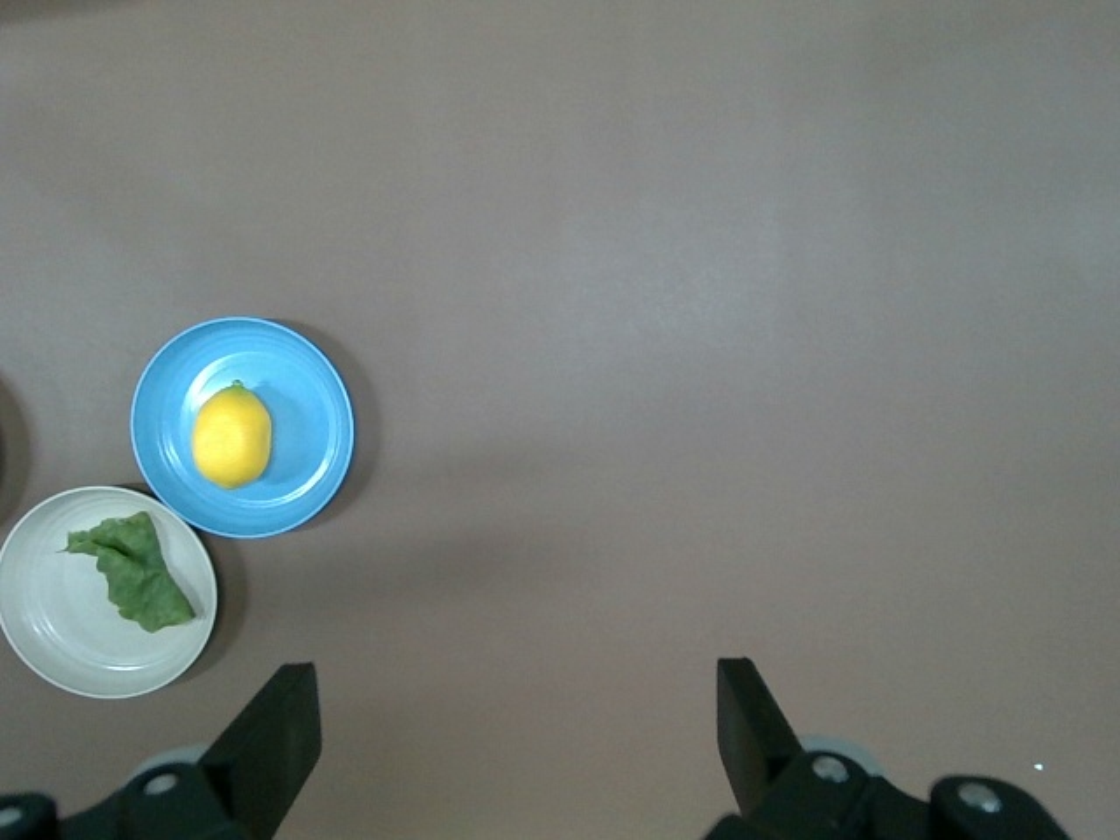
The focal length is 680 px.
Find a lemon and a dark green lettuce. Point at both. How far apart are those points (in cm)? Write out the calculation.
Lemon: pixel (230, 440), depth ~ 55.9 cm
Dark green lettuce: pixel (135, 569), depth ~ 60.6 cm
Gap in the image plane ~ 16.1 cm
Depth gap = 60.6 - 55.9 = 4.7 cm
Total distance = sqrt(gap in the image plane**2 + depth gap**2) = sqrt(16.1**2 + 4.7**2) = 16.8 cm
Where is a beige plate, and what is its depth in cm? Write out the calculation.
Position in the image: (63, 632)
Edge pixels: (109, 487), (109, 699)
Span in the image = 699 - 487 = 212 px
True span ~ 19.4 cm
Depth = focal length * true span / span in the image = 680 * 19.4 / 212 = 62.2 cm
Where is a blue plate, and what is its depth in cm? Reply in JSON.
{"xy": [317, 473], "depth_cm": 61.6}
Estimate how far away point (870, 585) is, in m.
0.64
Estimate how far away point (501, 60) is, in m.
0.60
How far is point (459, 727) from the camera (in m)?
0.65
